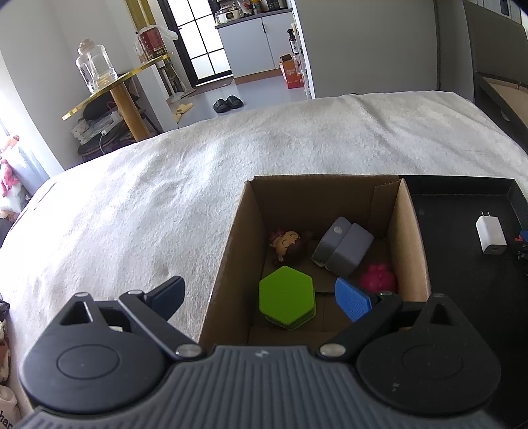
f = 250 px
Operator: Can you tell me if the green hexagonal block located at column 286, row 294 is right or left of the pink toy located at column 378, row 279 in this shot? Format: JSON
Robot: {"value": "left"}
Operator: Toward the cardboard box located at column 294, row 79 in the image: is the green hexagonal block located at column 286, row 294 moved up or down? Format: JSON
Robot: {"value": "up"}
Operator: Compared to the pink toy, is the cardboard box located at column 294, row 79 down or up on screen? Format: JSON
Robot: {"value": "up"}
Operator: Would a 0.9 in gap between the fingers be too small for the green hexagonal block located at column 286, row 294? Format: JSON
Robot: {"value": true}
Operator: Moving the green hexagonal block located at column 286, row 294 so it sits at the cardboard box located at column 294, row 79: farther from the camera, or closer to the camera? Format: JSON
Robot: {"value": "farther"}
